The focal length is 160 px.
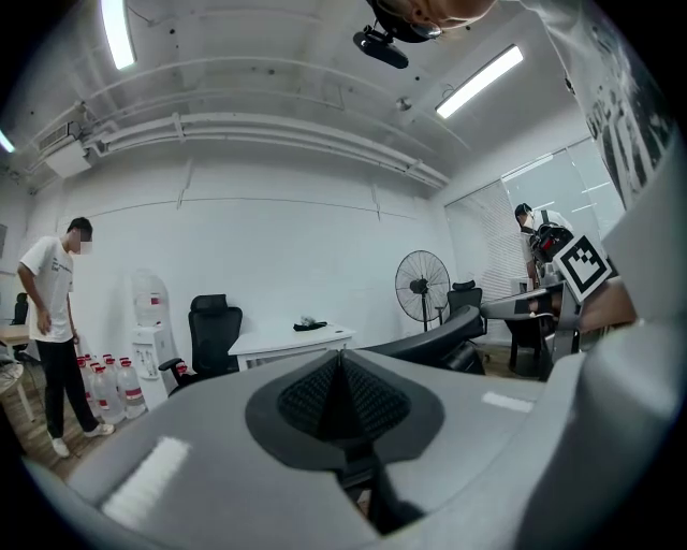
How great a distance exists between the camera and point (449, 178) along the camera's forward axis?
2422 millimetres

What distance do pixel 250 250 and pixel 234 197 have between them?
658 mm

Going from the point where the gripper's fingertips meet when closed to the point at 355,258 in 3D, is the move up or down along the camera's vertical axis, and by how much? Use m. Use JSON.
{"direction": "up", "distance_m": 0.219}

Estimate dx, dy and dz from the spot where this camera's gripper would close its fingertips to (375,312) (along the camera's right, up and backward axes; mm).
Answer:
(409, -449, -1846)

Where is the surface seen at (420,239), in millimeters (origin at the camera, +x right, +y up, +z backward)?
(1342, 562, -2575)

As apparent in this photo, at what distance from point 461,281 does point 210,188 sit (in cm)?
392.2

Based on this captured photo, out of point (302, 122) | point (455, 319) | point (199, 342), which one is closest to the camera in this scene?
point (455, 319)

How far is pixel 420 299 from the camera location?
1.885 metres

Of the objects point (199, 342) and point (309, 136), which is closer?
point (199, 342)

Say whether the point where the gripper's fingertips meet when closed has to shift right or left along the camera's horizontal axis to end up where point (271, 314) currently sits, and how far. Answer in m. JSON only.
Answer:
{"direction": "left", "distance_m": 0.694}

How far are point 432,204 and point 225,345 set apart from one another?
3864mm

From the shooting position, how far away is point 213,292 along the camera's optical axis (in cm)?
128.0

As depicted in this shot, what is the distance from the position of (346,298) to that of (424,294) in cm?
94.3

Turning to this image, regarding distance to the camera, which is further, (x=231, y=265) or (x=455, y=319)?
(x=231, y=265)

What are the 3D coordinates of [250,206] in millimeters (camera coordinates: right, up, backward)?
(-979, 702, -1542)

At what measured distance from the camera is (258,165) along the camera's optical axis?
164.2cm

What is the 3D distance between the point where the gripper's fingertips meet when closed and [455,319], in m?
0.147

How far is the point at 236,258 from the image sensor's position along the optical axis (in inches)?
55.84

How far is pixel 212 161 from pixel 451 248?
387.0cm

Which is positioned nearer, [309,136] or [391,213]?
[309,136]

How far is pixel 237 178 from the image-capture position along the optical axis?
59.83 inches

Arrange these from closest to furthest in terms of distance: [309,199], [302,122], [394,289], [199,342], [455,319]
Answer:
1. [455,319]
2. [199,342]
3. [302,122]
4. [309,199]
5. [394,289]

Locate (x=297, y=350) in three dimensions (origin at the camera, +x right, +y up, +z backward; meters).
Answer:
(-0.293, -0.529, -1.000)

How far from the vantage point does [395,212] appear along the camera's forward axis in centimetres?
243.3

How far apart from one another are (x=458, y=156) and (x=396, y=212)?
1.757 m

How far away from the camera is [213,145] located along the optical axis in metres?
1.422

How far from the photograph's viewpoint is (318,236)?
1.807m
